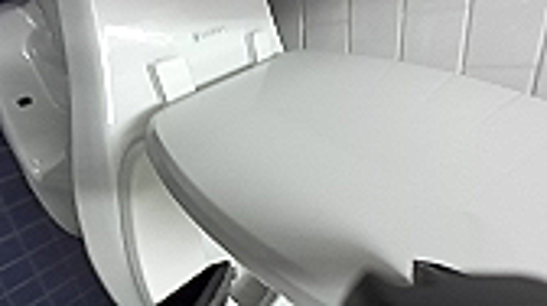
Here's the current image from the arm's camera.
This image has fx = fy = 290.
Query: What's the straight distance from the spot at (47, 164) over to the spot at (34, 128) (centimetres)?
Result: 6.7
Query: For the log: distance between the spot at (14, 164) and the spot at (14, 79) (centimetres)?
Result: 15.7
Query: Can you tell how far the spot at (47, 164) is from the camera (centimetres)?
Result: 53.1
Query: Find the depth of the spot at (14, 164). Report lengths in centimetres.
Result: 53.5
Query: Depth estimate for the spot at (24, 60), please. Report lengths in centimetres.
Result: 49.1
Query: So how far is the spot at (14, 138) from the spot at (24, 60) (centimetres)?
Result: 13.4
